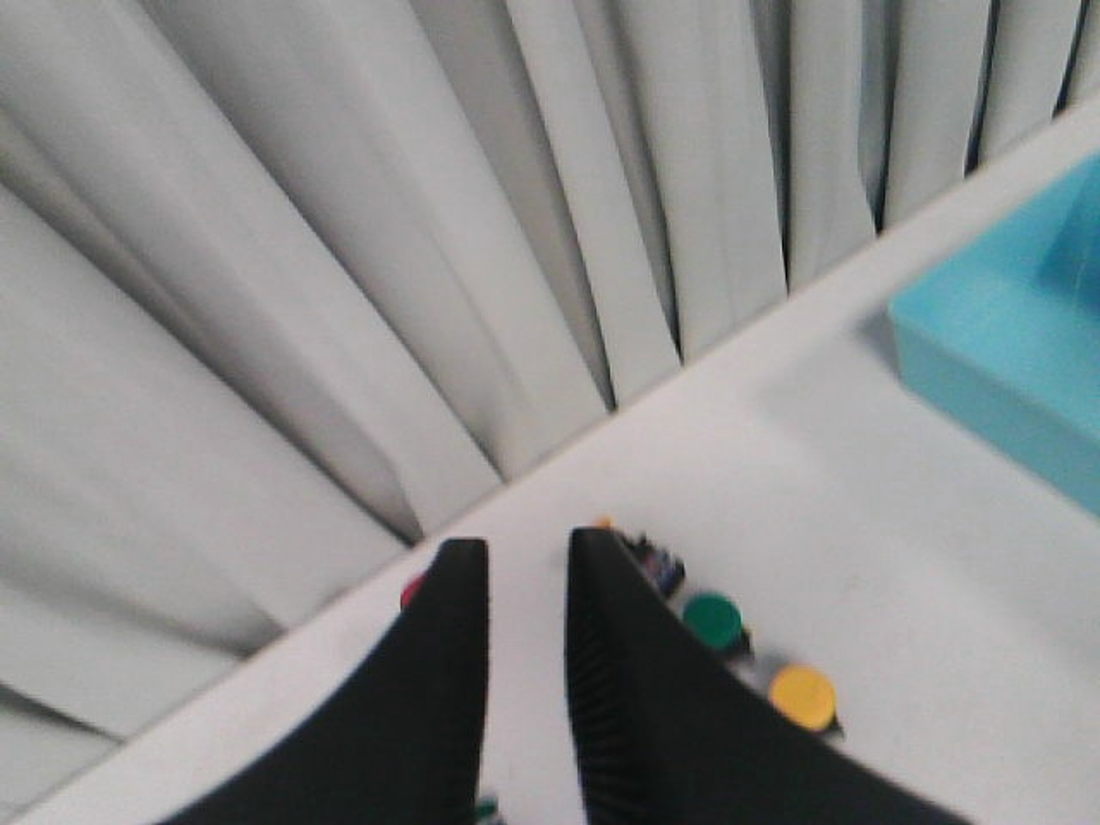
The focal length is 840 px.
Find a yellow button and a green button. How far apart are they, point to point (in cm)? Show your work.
Yellow button: pixel (803, 695), depth ≈ 51.4 cm
Green button: pixel (712, 617), depth ≈ 56.5 cm
Gap across the image ≈ 5.5 cm
Depth gap = 56.5 - 51.4 = 5.1 cm
Distance = sqrt(gap across the image^2 + depth gap^2) = sqrt(5.5^2 + 5.1^2) = 7.5 cm
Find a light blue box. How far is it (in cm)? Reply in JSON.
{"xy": [999, 327], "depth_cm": 71.2}
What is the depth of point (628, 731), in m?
0.078
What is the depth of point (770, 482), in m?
0.696
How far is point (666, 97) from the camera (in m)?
0.578
